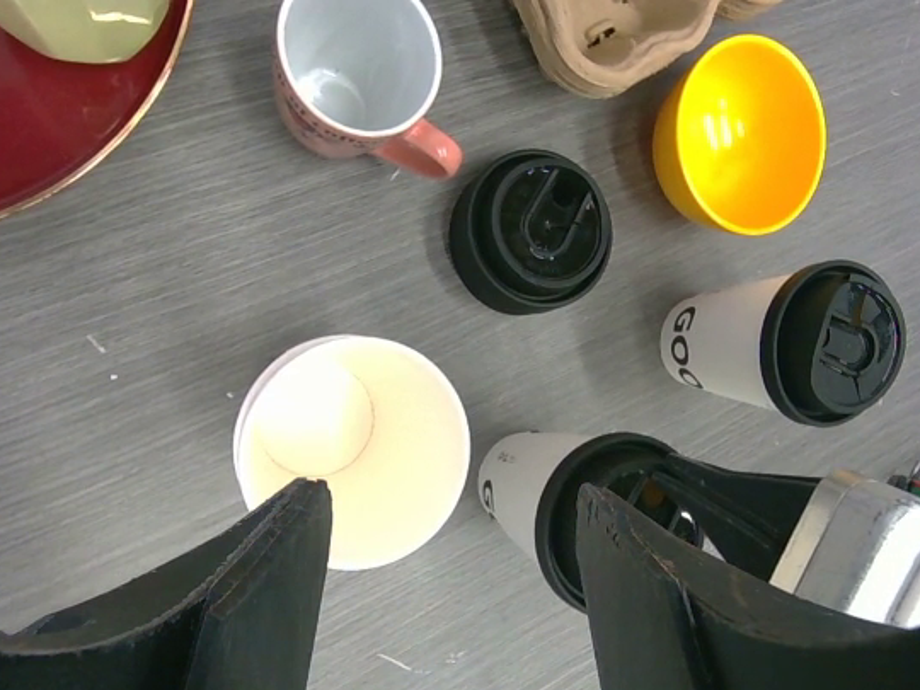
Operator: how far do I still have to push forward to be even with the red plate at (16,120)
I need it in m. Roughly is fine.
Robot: The red plate at (16,120) is 0.21 metres ahead.
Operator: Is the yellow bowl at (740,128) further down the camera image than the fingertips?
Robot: No.
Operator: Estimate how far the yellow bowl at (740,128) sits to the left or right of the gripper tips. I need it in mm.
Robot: 179 millimetres to the right, more or less.
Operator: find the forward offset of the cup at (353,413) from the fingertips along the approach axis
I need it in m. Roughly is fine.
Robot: I'd say 0.15 metres.
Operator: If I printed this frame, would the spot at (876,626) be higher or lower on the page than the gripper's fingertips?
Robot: The spot at (876,626) is lower in the frame.
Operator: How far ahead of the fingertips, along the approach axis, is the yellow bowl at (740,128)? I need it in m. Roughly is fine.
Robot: 0.32 metres from the fingertips.
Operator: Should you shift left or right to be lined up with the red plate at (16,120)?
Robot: Left.
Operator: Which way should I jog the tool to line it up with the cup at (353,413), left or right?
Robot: Left, no doubt.
